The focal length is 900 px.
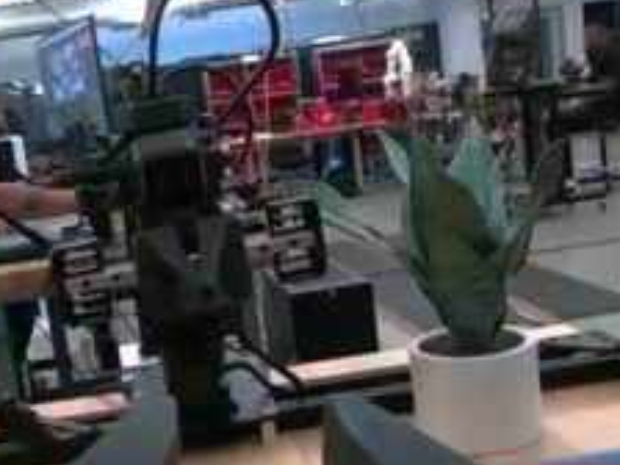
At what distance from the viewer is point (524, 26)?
5702 millimetres

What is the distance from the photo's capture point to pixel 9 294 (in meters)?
1.83

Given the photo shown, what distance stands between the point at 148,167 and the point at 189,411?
9.42 inches

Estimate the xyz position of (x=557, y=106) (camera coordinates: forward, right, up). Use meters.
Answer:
(5.686, 1.451, 0.744)

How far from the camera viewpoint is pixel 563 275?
4.79m

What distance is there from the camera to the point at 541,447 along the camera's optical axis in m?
0.68

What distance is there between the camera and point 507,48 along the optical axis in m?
5.70

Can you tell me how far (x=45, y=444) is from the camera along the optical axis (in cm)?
71.8

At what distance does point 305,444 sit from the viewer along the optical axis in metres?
0.72

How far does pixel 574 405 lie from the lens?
0.75 metres

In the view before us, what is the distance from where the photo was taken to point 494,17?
5725 millimetres

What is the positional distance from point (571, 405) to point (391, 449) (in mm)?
704

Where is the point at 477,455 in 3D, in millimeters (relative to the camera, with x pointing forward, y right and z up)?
(679, 121, -165)

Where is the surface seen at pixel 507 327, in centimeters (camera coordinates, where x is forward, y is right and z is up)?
(72.2, 15.0, -7.5)
